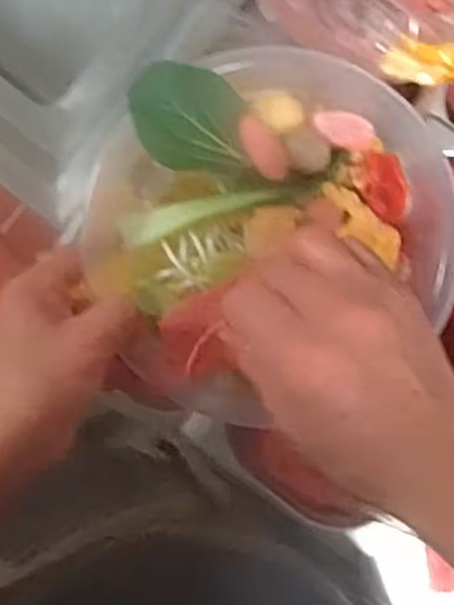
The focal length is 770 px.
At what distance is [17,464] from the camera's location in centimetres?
40.2

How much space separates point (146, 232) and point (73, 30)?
536mm

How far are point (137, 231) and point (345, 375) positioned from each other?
19.8 centimetres

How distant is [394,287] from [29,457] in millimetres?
204

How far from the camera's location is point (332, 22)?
48.7 centimetres

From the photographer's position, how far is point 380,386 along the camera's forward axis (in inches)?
13.06

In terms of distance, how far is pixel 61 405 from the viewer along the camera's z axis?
1.333 ft

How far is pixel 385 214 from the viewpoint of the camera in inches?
19.37

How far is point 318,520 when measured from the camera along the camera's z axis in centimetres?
61.5

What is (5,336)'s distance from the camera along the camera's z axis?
0.42m

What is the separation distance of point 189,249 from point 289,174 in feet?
0.26

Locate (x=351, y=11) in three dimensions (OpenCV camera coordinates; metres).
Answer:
(0.078, -0.182, 0.471)

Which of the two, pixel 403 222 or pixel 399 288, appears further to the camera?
pixel 403 222

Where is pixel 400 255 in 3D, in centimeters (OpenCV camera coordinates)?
(11.0, -3.1, 49.5)

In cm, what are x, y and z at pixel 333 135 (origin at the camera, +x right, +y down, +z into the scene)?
(6.8, -10.7, 48.5)

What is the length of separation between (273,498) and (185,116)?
1.017ft

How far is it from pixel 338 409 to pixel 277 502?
0.30 meters

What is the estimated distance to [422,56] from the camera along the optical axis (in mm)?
477

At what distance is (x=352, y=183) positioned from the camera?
478 mm
